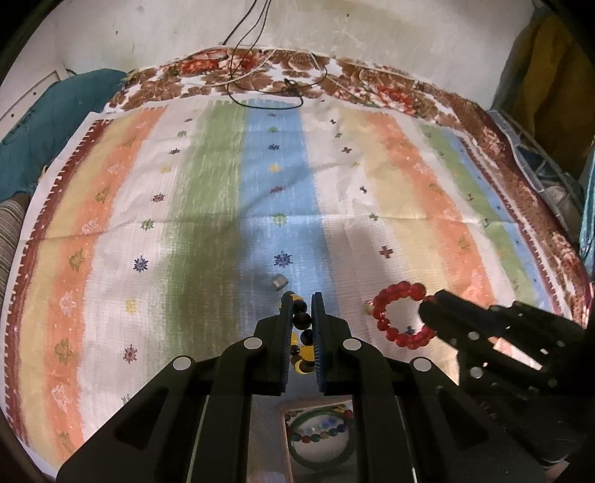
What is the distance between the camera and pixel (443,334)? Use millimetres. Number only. 114
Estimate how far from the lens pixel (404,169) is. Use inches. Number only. 16.7
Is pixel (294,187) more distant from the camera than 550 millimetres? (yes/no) No.
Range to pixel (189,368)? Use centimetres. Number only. 6.0
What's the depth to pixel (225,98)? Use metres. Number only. 0.484
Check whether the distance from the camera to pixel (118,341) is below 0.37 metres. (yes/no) Yes.
